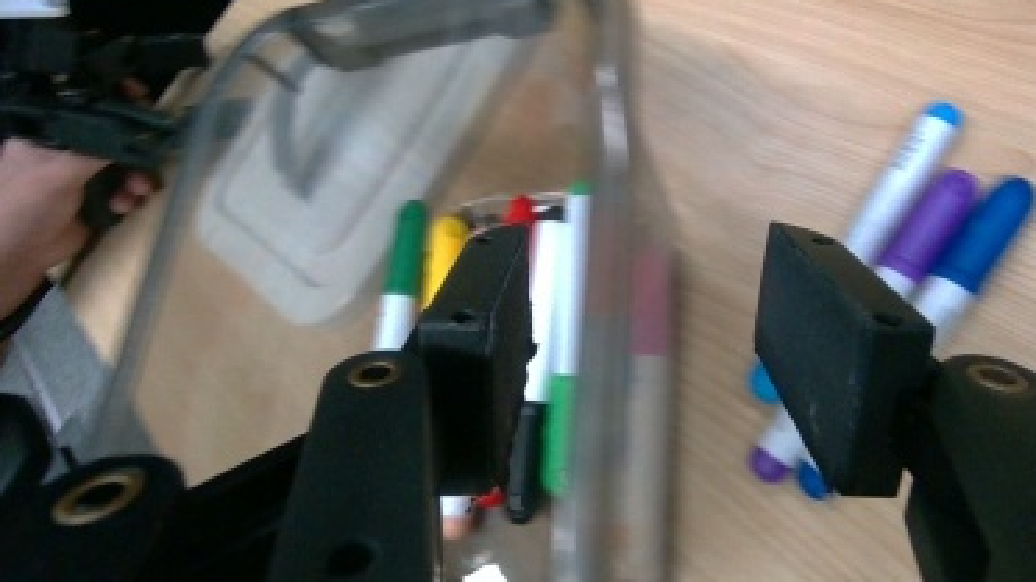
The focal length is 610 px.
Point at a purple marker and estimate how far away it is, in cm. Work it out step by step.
Pixel: (934, 221)
Edge pixels: (910, 217), (948, 244)
Span in pixels = √((948 − 910)² + (244 − 217)²) = 47 px
Real span ≈ 1.6 cm
Depth = focal length × real span ÷ span in pixels = 610 × 1.6 ÷ 47 = 20.8 cm
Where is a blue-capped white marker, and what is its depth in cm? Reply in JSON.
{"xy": [962, 268], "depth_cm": 21.1}
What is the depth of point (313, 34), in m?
0.219
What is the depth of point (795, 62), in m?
0.278
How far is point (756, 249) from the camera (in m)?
0.257
